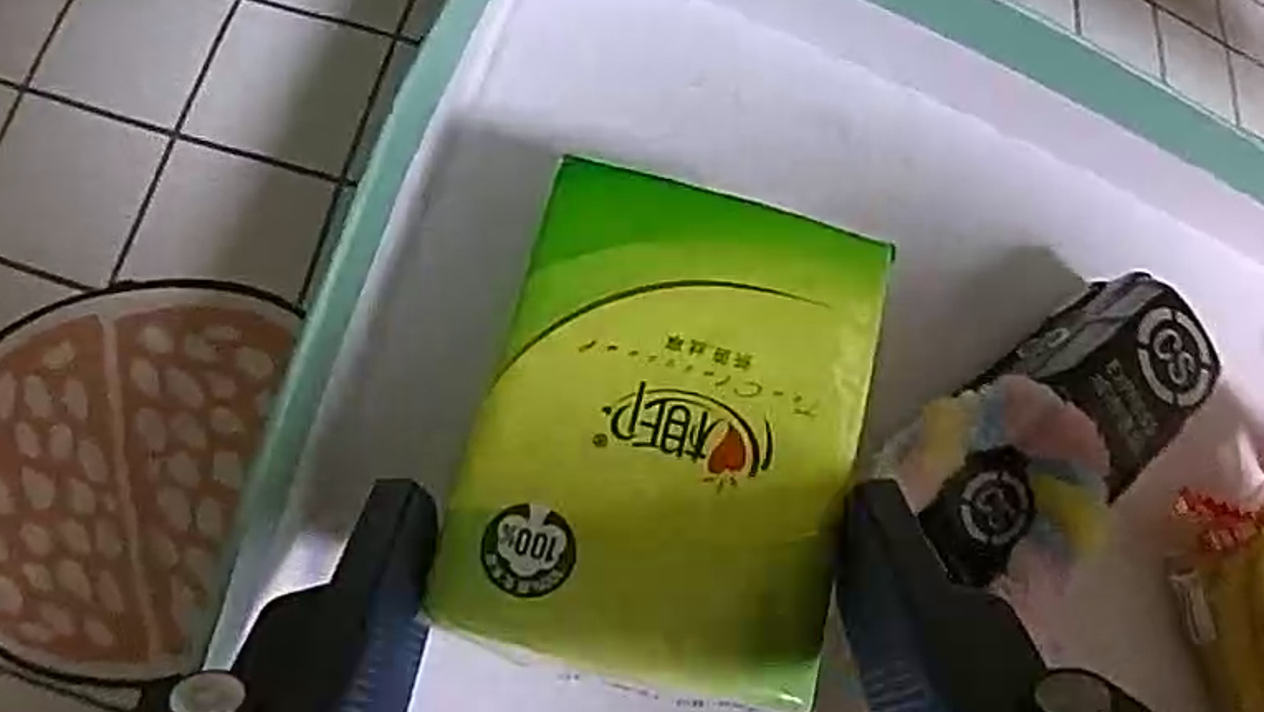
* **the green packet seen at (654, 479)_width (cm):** 4.4
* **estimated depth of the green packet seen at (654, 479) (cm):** 11.5
